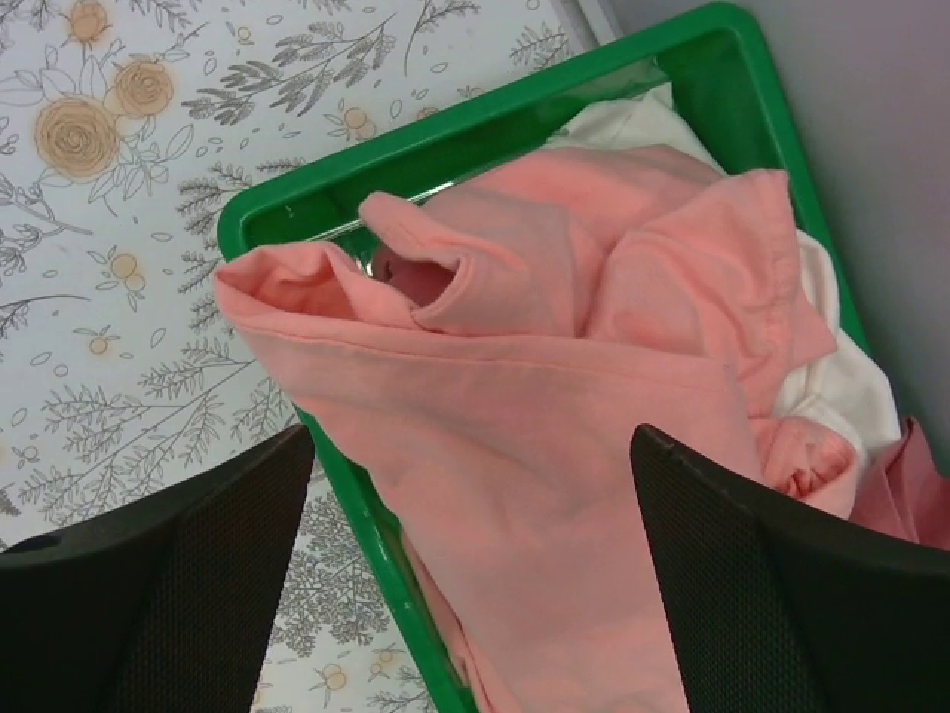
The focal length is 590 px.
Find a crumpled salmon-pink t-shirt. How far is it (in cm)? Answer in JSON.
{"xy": [563, 401], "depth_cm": 17.3}
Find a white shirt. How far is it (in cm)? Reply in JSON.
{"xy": [831, 370], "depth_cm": 25.3}
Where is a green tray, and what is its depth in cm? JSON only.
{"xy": [490, 128], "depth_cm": 25.2}
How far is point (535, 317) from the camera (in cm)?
17.1
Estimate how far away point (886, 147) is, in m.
0.225
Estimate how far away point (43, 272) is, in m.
0.288
